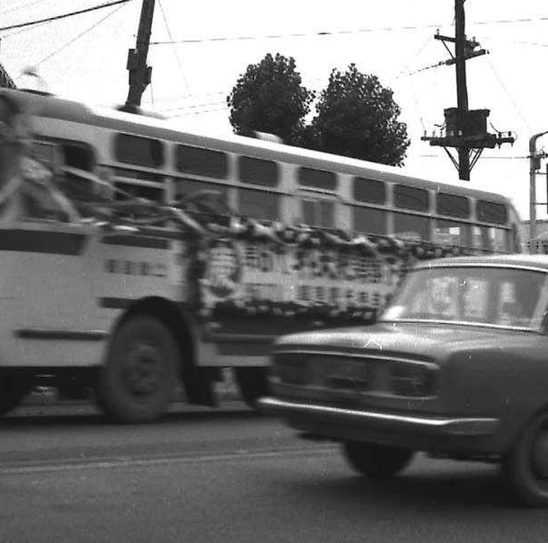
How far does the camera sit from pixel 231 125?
4097cm

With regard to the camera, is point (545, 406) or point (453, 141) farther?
point (453, 141)

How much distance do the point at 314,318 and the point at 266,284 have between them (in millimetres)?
943

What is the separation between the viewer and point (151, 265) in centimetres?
1233

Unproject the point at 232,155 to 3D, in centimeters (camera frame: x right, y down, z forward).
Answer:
(-45, -124, 1355)

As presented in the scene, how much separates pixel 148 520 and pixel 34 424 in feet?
18.6

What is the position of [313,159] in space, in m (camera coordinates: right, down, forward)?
(0.45, -1.29, 14.52)

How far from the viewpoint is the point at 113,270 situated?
39.0 ft

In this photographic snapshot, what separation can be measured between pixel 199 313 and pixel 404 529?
6508 mm

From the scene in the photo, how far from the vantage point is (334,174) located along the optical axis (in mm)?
14774

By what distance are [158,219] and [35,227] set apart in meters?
1.67

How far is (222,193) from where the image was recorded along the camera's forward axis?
1335 centimetres

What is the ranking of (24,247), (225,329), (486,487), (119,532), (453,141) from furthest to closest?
(453,141), (225,329), (24,247), (486,487), (119,532)

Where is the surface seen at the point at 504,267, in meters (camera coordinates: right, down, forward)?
(1.44, -0.03, 7.91)

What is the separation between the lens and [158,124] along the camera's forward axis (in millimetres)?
12759

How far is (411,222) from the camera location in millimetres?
15777

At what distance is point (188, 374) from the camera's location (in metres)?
12.9

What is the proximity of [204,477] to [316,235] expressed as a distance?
652 cm

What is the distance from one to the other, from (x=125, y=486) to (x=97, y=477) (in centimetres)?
38

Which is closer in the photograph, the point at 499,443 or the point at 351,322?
the point at 499,443

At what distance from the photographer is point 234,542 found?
6.03 metres

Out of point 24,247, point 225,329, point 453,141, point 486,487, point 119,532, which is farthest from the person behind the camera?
point 453,141

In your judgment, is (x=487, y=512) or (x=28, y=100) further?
(x=28, y=100)
